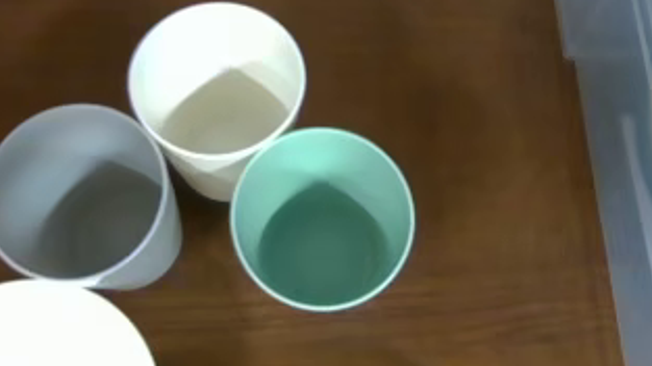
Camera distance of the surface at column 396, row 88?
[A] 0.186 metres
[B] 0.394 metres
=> B
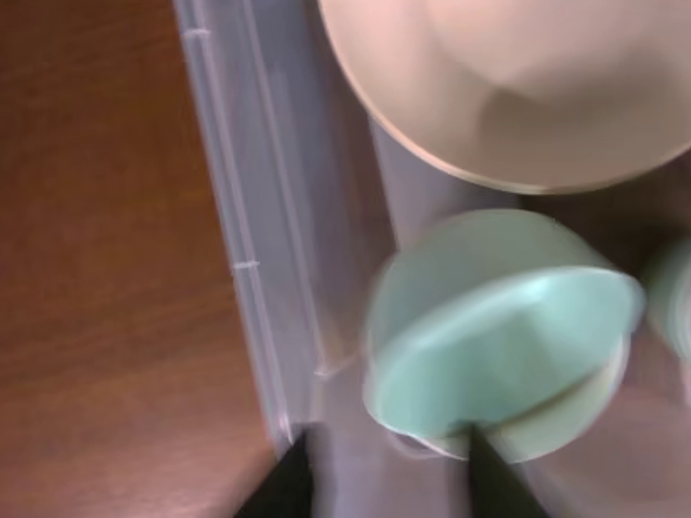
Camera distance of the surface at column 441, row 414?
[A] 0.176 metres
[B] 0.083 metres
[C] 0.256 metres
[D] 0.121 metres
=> C
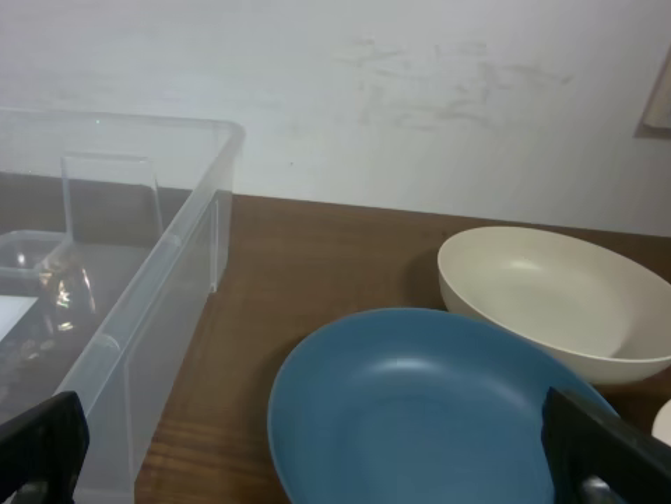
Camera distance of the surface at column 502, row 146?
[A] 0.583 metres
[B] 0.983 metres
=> A
